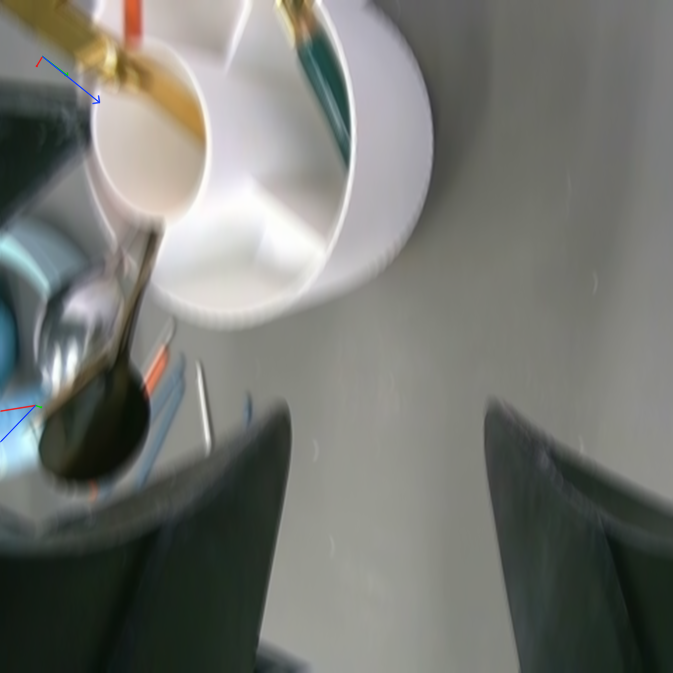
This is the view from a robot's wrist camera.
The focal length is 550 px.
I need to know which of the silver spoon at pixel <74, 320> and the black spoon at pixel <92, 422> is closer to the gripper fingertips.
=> the black spoon
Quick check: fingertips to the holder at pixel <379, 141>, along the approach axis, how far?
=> roughly 10.7 cm
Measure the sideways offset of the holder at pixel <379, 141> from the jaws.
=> left by 0.3 cm
